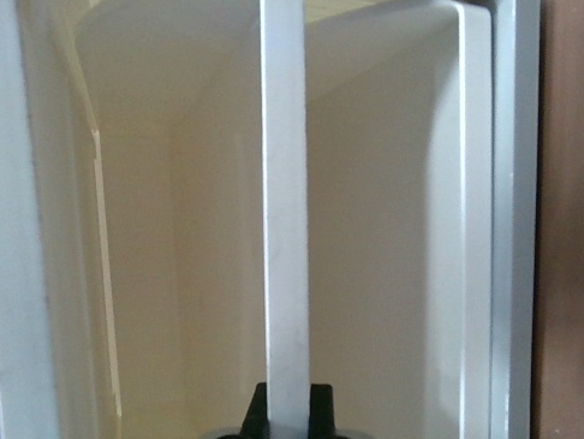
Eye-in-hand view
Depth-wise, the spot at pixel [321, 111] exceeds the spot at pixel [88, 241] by 54 mm.
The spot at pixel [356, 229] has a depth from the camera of 236 mm.
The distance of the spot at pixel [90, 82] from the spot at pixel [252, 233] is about 120 mm.
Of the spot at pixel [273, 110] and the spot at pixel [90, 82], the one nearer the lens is the spot at pixel [273, 110].
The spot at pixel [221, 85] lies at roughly 224 mm from the camera.
